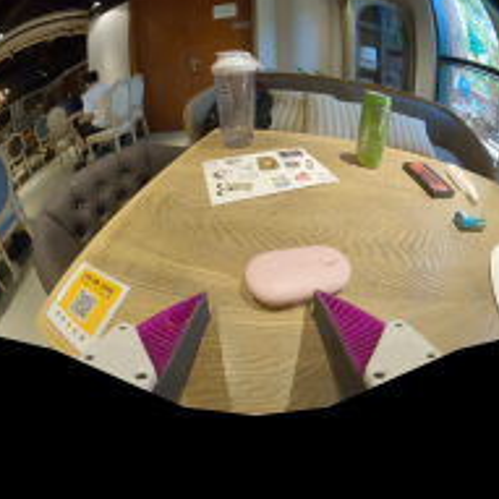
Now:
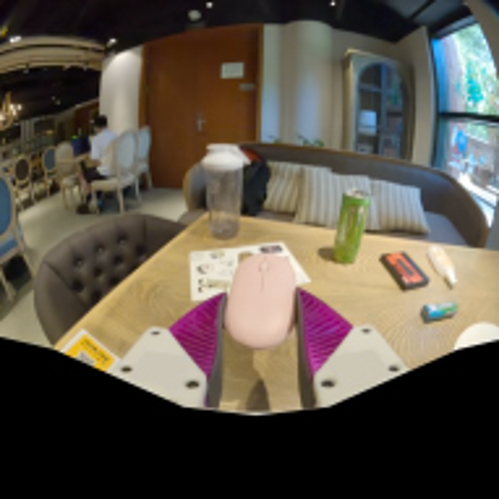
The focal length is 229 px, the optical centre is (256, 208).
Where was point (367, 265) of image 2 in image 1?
[391, 171]
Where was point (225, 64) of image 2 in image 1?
[217, 5]
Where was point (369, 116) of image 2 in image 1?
[370, 52]
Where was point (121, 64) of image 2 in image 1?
[107, 22]
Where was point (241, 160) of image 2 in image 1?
[254, 64]
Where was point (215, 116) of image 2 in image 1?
[209, 55]
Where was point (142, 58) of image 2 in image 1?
[129, 13]
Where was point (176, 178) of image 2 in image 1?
[173, 120]
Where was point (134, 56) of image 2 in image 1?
[120, 12]
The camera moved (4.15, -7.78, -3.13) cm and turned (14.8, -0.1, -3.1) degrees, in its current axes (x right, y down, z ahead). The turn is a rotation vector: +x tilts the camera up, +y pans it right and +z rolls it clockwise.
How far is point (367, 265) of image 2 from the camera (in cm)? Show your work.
In image 1: (391, 171)
Lens distortion: too large to triangulate
Depth by eye ≈ 44.5 cm
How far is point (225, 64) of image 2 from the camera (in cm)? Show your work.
In image 1: (217, 5)
Lens distortion: too large to triangulate
Depth by eye ≈ 270.5 cm
